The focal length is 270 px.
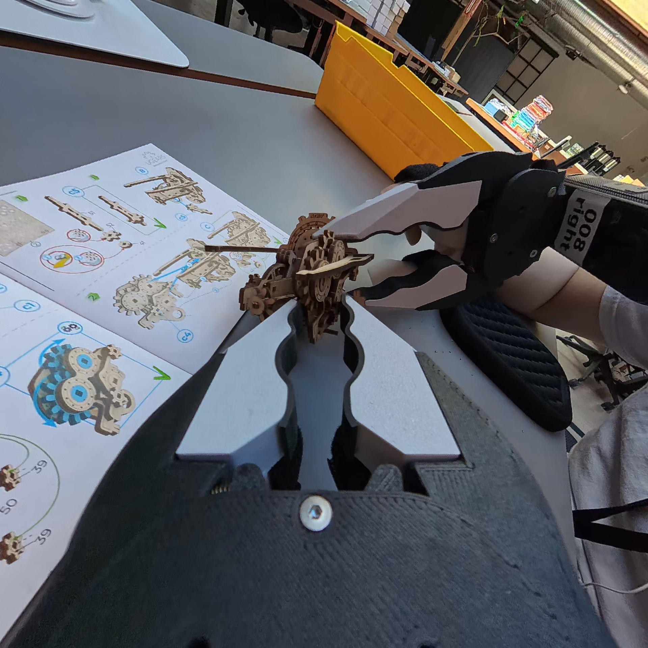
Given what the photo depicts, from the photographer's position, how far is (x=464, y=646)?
0.04 metres

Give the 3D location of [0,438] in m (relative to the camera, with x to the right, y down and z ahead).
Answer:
(-0.118, 0.042, 0.099)

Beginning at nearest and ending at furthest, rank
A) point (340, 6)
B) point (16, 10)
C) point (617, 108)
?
point (16, 10) < point (340, 6) < point (617, 108)

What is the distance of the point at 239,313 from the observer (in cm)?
17.8

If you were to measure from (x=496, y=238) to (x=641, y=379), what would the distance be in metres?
3.16

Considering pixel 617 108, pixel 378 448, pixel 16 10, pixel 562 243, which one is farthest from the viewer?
pixel 617 108

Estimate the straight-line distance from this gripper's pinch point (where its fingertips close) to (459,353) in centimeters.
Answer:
19.6

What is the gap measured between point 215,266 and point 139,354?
7.9cm

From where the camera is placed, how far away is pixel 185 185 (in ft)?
0.72

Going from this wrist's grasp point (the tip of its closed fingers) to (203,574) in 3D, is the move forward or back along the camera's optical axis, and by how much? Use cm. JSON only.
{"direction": "back", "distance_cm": 11.0}

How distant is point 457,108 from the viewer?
1830 mm

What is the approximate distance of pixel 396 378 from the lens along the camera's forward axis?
8.4cm

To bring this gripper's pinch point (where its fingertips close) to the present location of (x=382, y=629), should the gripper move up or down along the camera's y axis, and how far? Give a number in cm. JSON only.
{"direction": "down", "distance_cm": 5.7}

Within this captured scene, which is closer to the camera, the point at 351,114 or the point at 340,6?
the point at 351,114

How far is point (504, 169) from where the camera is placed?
0.16 metres

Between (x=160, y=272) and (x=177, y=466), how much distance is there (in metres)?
0.14

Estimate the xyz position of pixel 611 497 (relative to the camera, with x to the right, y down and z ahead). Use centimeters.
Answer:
(27.2, 16.4, 25.8)

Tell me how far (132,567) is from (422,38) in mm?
6680

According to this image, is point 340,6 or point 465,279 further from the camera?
point 340,6

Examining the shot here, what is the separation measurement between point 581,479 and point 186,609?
404mm

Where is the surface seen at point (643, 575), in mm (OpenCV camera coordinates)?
(242, 191, 206)

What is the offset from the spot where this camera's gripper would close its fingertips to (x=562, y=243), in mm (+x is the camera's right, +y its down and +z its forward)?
(158, -39, 27)

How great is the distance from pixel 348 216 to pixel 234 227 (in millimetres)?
108

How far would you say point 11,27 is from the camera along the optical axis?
212 mm

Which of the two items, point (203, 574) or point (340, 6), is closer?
point (203, 574)

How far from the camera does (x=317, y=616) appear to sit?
0.04 m

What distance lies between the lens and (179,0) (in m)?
2.42
